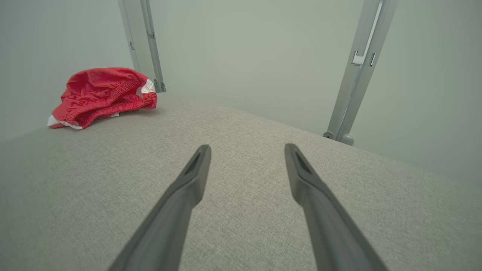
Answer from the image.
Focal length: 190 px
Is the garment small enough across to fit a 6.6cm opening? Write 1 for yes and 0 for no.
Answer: 0
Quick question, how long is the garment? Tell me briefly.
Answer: Around 21.6cm long.
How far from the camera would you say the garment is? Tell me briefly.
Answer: Somewhere near 40.6cm.
